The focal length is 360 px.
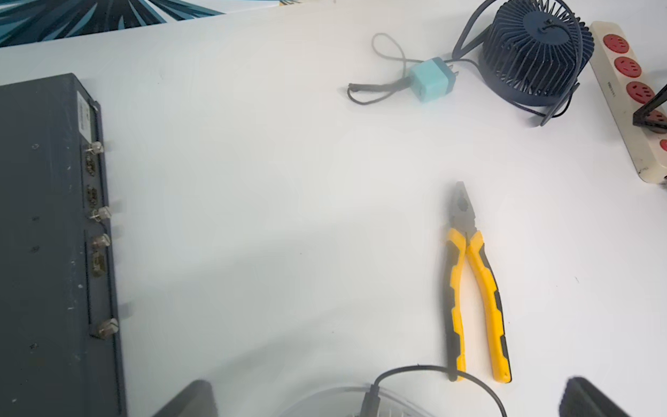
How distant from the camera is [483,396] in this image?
0.926 feet

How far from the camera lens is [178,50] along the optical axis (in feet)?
1.51

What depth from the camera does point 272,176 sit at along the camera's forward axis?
0.38m

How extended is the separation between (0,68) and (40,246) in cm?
26.1

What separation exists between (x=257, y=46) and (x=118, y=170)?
0.695ft

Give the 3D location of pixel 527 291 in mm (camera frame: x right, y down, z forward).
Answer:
(184, 73, 319)

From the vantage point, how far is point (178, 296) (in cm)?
32.6

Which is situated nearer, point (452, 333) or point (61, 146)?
point (452, 333)

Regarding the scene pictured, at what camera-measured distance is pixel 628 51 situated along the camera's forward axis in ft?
1.43

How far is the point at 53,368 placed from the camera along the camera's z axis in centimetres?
26.2

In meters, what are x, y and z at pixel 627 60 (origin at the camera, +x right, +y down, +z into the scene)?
(0.402, -0.189, 0.426)

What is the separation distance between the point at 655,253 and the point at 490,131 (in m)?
0.21

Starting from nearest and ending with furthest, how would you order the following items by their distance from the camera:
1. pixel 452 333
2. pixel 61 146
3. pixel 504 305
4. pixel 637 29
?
pixel 452 333 → pixel 504 305 → pixel 61 146 → pixel 637 29

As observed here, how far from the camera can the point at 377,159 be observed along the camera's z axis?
0.39 metres

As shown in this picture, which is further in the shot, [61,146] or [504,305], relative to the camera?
[61,146]

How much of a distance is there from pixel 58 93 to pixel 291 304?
280mm

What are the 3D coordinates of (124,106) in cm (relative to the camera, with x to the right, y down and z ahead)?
(-21.8, -10.4, 41.9)

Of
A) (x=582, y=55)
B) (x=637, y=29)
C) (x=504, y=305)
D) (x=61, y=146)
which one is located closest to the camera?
(x=504, y=305)

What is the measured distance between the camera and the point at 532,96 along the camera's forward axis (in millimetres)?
410

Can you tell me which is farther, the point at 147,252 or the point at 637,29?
the point at 637,29

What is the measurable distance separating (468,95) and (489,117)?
3.9 cm

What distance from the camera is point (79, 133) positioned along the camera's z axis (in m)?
0.35

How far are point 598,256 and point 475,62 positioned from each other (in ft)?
0.91
